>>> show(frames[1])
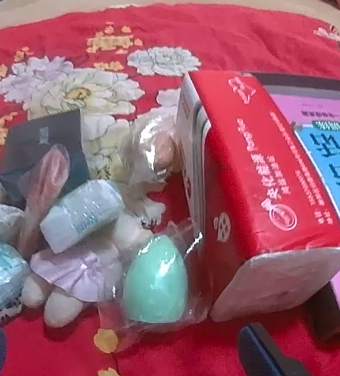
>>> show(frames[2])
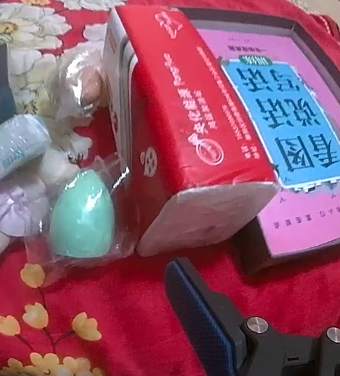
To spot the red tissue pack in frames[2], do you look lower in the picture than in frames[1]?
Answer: No.
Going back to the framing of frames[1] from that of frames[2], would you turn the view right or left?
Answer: Left.
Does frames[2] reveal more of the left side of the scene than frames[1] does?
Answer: No.
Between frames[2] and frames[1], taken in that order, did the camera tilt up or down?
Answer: Up.
